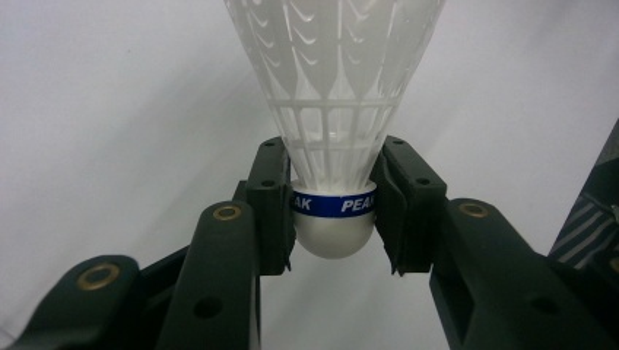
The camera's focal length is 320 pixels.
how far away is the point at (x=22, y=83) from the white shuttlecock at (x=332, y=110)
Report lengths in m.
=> 0.153m
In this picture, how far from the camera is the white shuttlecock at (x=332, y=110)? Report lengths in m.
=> 0.066m
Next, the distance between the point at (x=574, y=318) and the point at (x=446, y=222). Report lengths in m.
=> 0.030m
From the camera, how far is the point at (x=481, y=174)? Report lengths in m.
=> 0.170m
